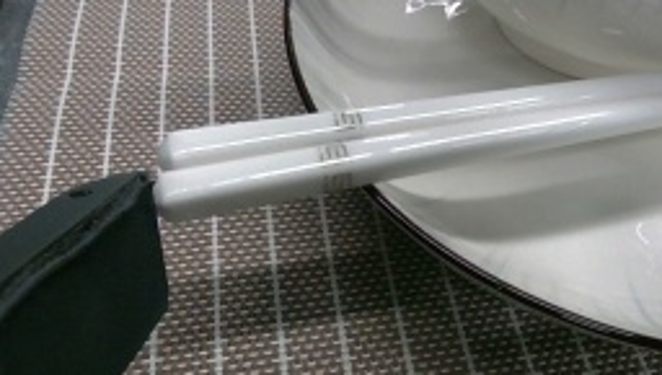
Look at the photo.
Question: From the camera, how far is the white plate at 616,265? A rough figure will do.
Answer: 12 cm.

Question: Say the depth of the surface at 179,334. A rough figure will do.
Answer: 12 cm.

Question: From this vantage point, how far off is the surface at 650,177? A rough figure will do.
Answer: 13 cm.

Question: Quick one: depth of the surface at 226,9? A rough figure will do.
Answer: 18 cm.

Question: What's nearer the camera in this picture, the surface at 334,177 or the surface at 112,122?
Answer: The surface at 334,177.

Question: Say the depth of the surface at 497,84. A rough figure will do.
Answer: 15 cm.

Question: How far does the camera sit from the surface at 267,76? A rough figure will do.
Answer: 17 cm.

Question: Can you estimate how far the surface at 112,122 is from the white plate at 616,265? A rough figure will do.
Answer: 13 cm.

